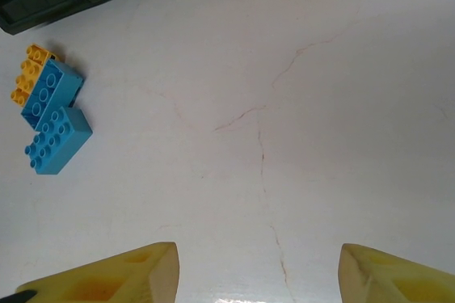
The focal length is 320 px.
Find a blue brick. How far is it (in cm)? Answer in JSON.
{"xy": [57, 86], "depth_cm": 29.2}
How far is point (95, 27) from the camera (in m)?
0.310
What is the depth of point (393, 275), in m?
0.072
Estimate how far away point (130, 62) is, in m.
0.286
